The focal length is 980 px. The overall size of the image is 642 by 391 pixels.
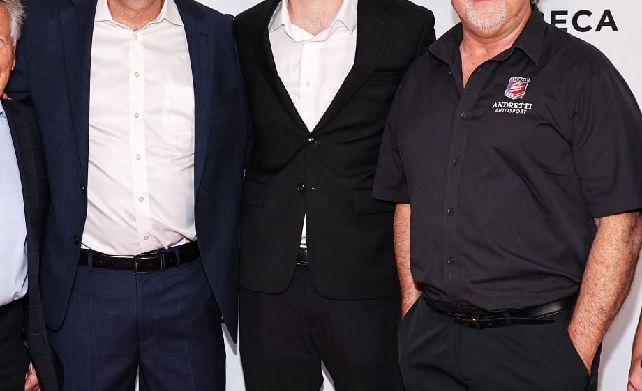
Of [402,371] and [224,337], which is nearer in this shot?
[402,371]

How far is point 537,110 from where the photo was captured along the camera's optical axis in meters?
2.43

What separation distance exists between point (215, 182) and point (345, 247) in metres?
0.41

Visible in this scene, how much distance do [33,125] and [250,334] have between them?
855 millimetres

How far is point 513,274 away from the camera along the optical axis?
2.42m

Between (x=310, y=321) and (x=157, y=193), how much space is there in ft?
1.85

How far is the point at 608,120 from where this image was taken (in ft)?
7.82

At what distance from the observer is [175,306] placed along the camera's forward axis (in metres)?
2.76

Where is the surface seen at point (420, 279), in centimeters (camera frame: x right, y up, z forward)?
(25, -22, 253)

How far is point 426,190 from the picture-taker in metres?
2.52

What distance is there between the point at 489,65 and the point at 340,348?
0.87 m

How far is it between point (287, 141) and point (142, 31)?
0.53 meters

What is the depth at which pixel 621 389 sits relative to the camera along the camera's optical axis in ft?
11.2

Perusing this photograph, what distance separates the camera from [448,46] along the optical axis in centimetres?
261

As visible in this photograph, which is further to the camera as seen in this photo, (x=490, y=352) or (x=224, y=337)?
(x=224, y=337)

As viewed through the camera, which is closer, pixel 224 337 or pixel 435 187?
pixel 435 187

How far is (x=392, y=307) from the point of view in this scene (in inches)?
110

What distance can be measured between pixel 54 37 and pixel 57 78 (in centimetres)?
12

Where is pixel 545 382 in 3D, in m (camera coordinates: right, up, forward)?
(0.54, -0.45, 2.39)

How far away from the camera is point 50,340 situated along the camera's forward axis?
108 inches

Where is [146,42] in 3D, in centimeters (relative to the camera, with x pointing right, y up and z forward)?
(-50, 44, 280)
